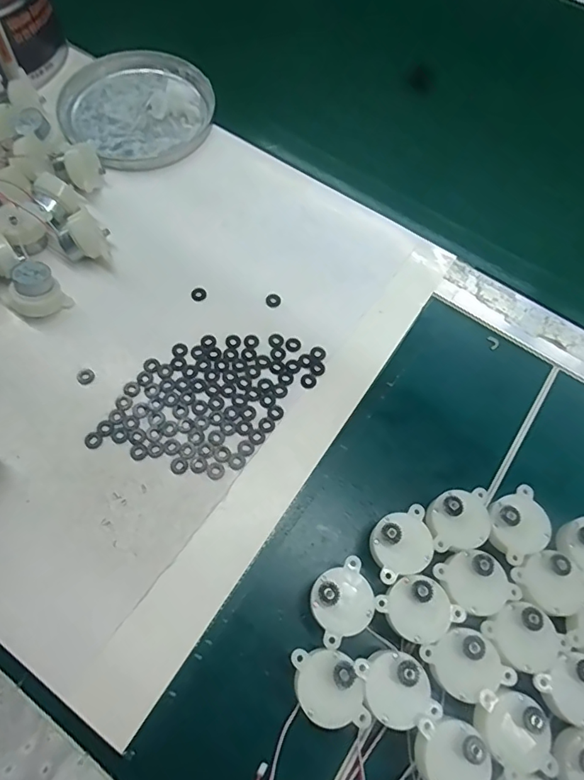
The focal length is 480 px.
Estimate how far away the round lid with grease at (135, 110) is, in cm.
41.6
